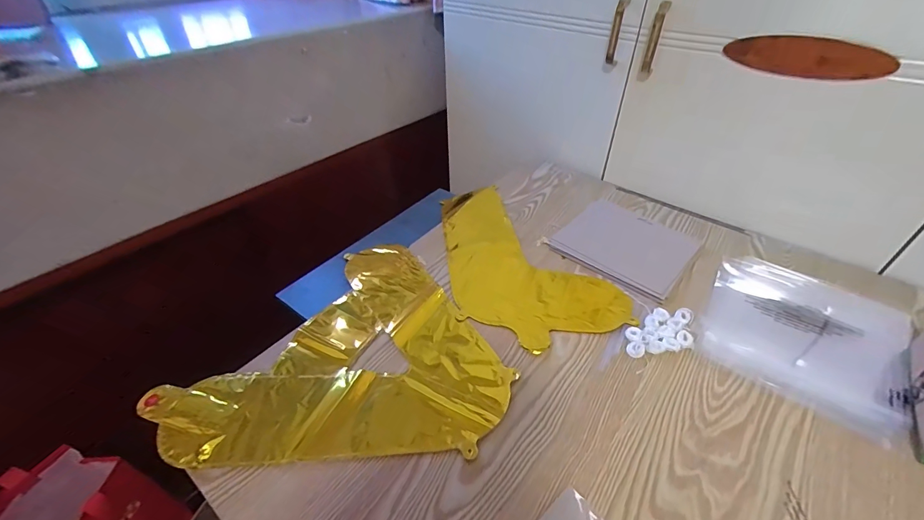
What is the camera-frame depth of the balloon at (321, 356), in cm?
52.3
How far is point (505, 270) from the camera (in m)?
0.643
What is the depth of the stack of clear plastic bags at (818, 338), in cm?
51.6
